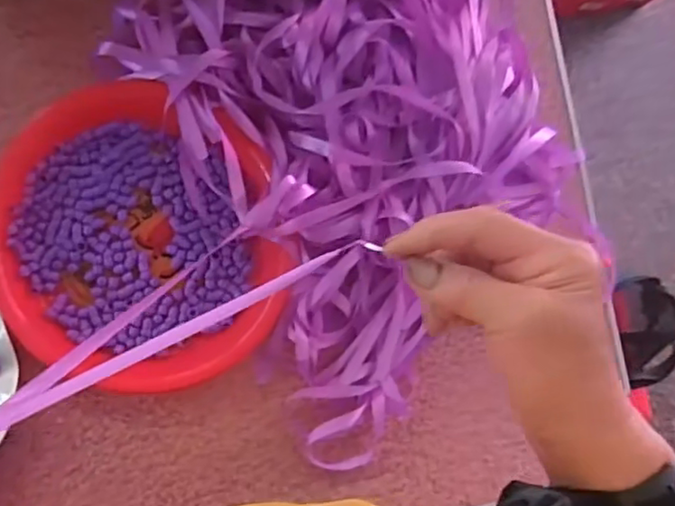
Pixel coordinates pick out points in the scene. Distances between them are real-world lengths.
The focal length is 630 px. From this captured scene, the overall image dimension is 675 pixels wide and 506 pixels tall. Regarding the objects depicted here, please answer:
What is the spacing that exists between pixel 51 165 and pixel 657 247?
4.678ft

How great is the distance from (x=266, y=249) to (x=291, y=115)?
0.339 feet

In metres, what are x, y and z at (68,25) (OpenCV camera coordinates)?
(-0.214, -0.178, 0.487)

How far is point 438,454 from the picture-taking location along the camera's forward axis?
0.53 metres

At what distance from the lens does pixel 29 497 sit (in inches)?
17.35

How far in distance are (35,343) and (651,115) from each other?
1459 mm

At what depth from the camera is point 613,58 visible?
150.3 cm

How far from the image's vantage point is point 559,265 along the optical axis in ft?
0.99

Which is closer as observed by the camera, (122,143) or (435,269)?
(435,269)

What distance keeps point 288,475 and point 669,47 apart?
4.635 feet

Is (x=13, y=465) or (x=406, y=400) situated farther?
(x=406, y=400)

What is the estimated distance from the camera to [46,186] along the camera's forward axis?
1.518 feet

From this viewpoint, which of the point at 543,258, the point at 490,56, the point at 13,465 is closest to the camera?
the point at 543,258

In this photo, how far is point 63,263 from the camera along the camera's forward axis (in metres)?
0.46

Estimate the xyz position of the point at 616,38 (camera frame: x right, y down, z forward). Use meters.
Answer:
(0.589, -0.455, 1.494)

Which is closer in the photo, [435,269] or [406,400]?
[435,269]

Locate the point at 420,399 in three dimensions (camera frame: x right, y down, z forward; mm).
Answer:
(67, 124, 530)

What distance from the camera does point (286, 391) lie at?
499 millimetres

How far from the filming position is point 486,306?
0.31 m

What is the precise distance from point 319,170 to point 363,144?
0.123 feet

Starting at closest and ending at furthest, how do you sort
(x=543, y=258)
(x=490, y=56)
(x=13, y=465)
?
(x=543, y=258)
(x=13, y=465)
(x=490, y=56)

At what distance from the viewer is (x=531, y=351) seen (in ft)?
0.99

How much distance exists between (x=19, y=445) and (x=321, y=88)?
35.6 centimetres
